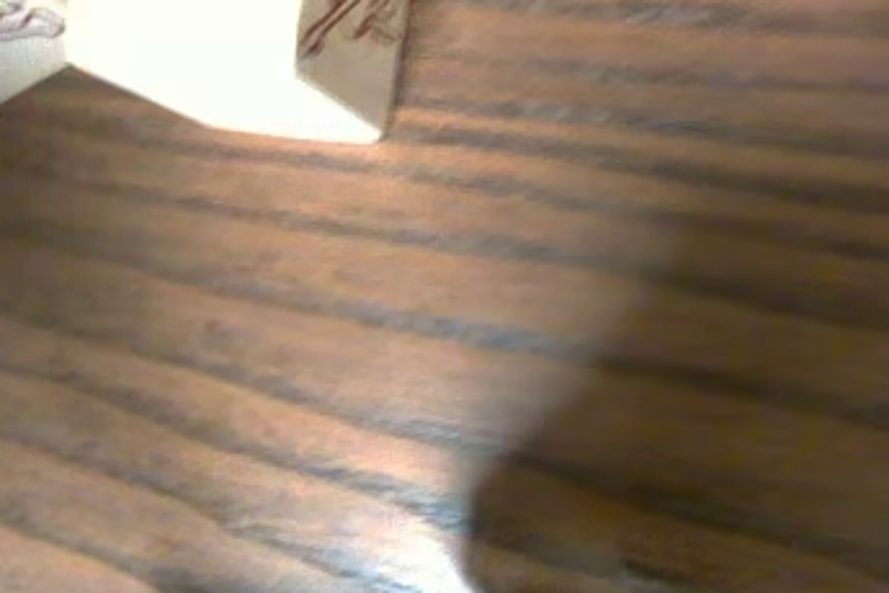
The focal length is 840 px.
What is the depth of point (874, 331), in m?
0.10
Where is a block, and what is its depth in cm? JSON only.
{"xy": [251, 37], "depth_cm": 9.0}
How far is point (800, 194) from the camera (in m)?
0.10
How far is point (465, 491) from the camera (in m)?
0.12
